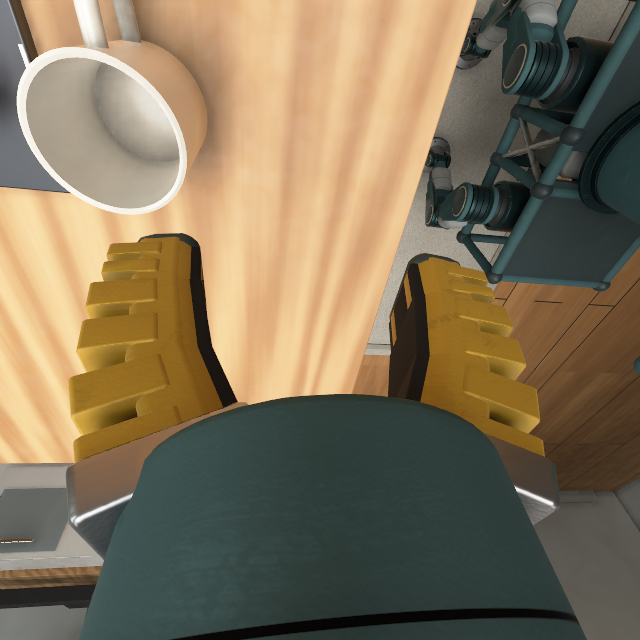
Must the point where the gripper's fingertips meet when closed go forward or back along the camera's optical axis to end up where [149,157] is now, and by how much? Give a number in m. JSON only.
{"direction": "forward", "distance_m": 0.164}

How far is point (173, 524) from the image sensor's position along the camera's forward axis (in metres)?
0.039

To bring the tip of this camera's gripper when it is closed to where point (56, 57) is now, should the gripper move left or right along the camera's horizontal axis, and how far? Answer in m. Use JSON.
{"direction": "left", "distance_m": 0.124}

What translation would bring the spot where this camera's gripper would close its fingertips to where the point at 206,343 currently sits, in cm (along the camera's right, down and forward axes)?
(-2.0, 1.3, -4.1)

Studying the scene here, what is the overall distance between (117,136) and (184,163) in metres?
0.110

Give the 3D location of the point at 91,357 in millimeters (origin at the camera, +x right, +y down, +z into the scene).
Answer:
(-46, 8, 70)

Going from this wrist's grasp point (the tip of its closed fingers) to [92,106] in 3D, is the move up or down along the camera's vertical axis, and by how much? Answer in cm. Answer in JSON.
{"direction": "up", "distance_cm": 14.6}

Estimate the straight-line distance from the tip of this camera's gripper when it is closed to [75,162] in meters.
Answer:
0.207

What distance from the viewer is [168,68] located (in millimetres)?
216

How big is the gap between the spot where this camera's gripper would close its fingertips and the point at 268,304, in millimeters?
288

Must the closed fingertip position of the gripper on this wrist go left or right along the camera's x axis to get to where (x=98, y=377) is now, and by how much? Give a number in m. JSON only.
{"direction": "left", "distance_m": 0.036}

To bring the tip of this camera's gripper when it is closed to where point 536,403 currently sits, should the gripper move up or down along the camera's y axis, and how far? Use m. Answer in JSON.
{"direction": "down", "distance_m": 0.025}

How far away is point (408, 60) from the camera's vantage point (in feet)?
0.839

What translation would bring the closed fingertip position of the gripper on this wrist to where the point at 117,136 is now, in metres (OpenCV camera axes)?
(-0.152, -0.135, 0.152)

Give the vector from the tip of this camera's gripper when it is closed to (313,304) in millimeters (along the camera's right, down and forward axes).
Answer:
(-3, -11, 287)

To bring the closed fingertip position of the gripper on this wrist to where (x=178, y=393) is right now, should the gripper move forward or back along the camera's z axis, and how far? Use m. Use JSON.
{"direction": "back", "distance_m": 0.054}

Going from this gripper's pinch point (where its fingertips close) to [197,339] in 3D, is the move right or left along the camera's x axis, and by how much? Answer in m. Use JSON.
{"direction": "left", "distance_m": 0.023}

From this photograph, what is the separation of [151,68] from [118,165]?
0.282ft

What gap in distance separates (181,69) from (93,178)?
94mm

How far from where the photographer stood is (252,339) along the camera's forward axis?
17.17 inches
